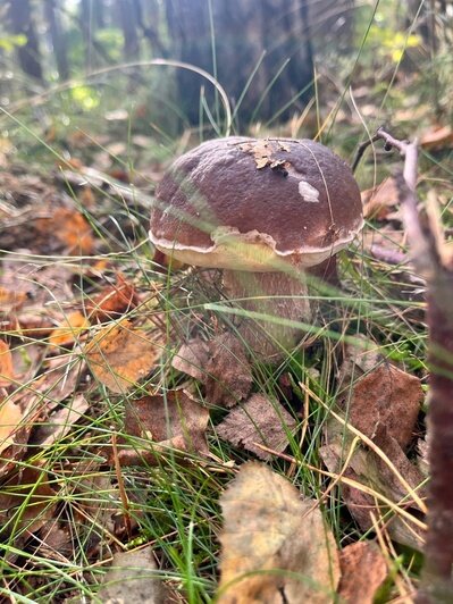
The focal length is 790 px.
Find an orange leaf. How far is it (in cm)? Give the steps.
Pixel: (122, 355)
Edge pixels: (90, 366), (161, 343)
Size in pixels = √((161 − 90)² + (366 − 343)²) = 75 px
True size ≈ 3.6 cm
Depth = focal length × true size / size in pixels = 790 × 3.6 / 75 = 37.9 cm
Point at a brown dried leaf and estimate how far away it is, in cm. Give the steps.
Pixel: (274, 543)
Edge pixels: (241, 467), (301, 603)
Size in pixels = √((301 − 241)² + (603 − 467)²) = 149 px
True size ≈ 5.0 cm
Depth = focal length × true size / size in pixels = 790 × 5.0 / 149 = 26.5 cm
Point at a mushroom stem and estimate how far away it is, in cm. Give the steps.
Pixel: (271, 304)
Edge pixels: (251, 273), (288, 351)
Size in pixels = √((288 − 251)² + (351 − 273)²) = 86 px
True size ≈ 4.2 cm
Depth = focal length × true size / size in pixels = 790 × 4.2 / 86 = 38.6 cm
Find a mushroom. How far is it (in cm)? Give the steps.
Pixel: (259, 225)
Edge pixels: (214, 141), (309, 320)
Size in pixels = √((309 − 214)² + (320 − 141)²) = 203 px
True size ≈ 9.0 cm
Depth = focal length × true size / size in pixels = 790 × 9.0 / 203 = 35.0 cm
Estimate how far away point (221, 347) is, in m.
0.365
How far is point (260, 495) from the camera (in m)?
0.272
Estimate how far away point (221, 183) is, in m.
0.348
